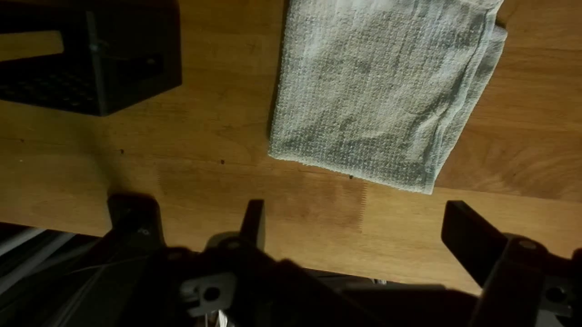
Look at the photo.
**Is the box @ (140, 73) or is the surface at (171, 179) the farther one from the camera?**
the surface at (171, 179)

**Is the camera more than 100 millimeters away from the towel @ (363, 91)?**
yes

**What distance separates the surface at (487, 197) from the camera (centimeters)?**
38.2 centimeters

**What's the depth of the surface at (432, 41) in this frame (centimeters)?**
31.2 centimeters

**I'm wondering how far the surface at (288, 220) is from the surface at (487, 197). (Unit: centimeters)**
24.1 centimeters

